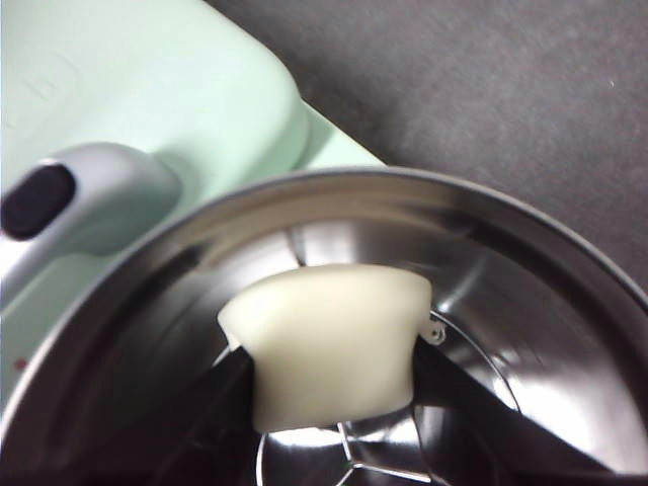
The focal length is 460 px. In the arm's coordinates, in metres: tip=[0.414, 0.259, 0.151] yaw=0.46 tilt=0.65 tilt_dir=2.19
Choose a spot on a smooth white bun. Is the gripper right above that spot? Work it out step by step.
Smooth white bun: pixel (329, 345)
Going straight down, the gripper lands at: (335, 351)
Error right in the picture ~ 0.001 m
Error up in the picture ~ 0.000 m
Picture right, in the arm's axes = (cos(yaw), sin(yaw)) = (cos(0.46), sin(0.46)) = (0.896, 0.444)
Picture up, in the arm's axes = (-sin(yaw), cos(yaw)) = (-0.444, 0.896)
Move = error right * picture right + error up * picture up = 0.001 * (0.896, 0.444) + 0.000 * (-0.444, 0.896) = (0.001, 0.000) m
New position = tip + move = (0.414, 0.259) + (0.001, 0.000) = (0.415, 0.259) m
Distance to move = sqrt(0.001**2 + 0.000**2) = 0.001 m
Lined up (within 0.02 m)? 0.001 < 0.02, so yes
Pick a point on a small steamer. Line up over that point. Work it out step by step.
Small steamer: pixel (527, 303)
Going straight down, the gripper lands at: (335, 351)
Error right in the picture ~ 0.046 m
Error up in the picture ~ 0.010 m
Picture right, in the arm's axes = (cos(yaw), sin(yaw)) = (cos(0.46), sin(0.46)) = (0.896, 0.444)
Picture up, in the arm's axes = (-sin(yaw), cos(yaw)) = (-0.444, 0.896)
Move = error right * picture right + error up * picture up = 0.046 * (0.896, 0.444) + 0.010 * (-0.444, 0.896) = (0.037, 0.029) m
New position = tip + move = (0.414, 0.259) + (0.037, 0.029) = (0.451, 0.288) m
Distance to move = sqrt(0.037**2 + 0.029**2) = 0.047 m
Lined up before moving (within 0.02 m)? 0.047 >= 0.02, so no
